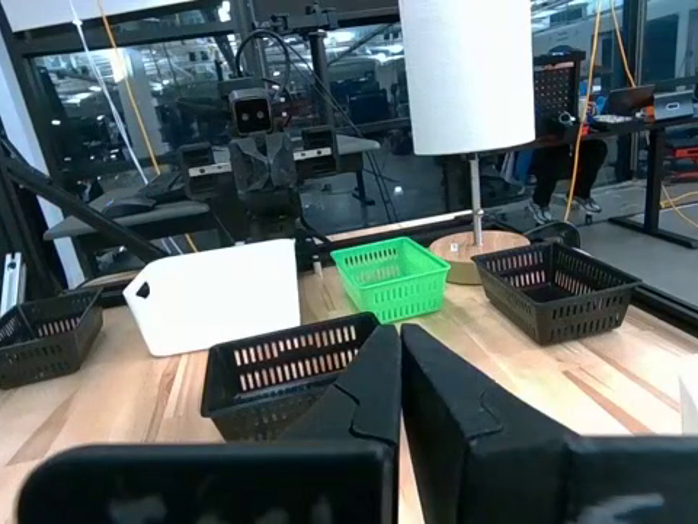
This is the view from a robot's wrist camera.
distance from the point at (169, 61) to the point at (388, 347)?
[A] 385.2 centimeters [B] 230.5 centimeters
[A] 385.2 centimeters
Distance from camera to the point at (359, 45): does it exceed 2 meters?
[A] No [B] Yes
[B] Yes
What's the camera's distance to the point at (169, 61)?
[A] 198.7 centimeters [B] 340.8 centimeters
[B] 340.8 centimeters
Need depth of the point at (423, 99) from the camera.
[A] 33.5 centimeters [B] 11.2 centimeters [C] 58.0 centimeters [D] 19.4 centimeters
[C] 58.0 centimeters
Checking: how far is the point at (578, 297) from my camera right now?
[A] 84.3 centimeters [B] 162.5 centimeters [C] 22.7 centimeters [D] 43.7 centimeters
[D] 43.7 centimeters
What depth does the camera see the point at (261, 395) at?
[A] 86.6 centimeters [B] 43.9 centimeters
[B] 43.9 centimeters
